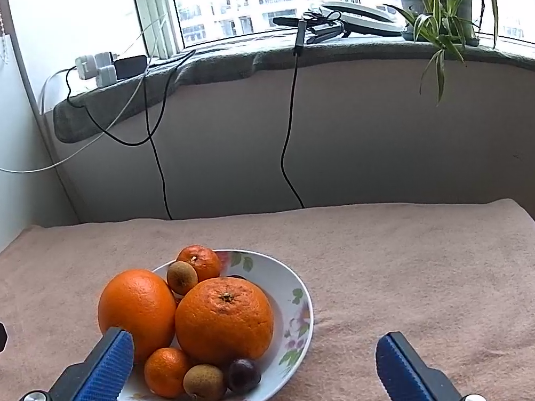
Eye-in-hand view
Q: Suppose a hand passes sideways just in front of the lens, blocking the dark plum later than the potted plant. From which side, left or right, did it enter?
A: right
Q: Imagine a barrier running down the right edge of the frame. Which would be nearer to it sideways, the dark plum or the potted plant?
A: the potted plant
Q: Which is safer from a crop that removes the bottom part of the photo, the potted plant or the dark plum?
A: the potted plant
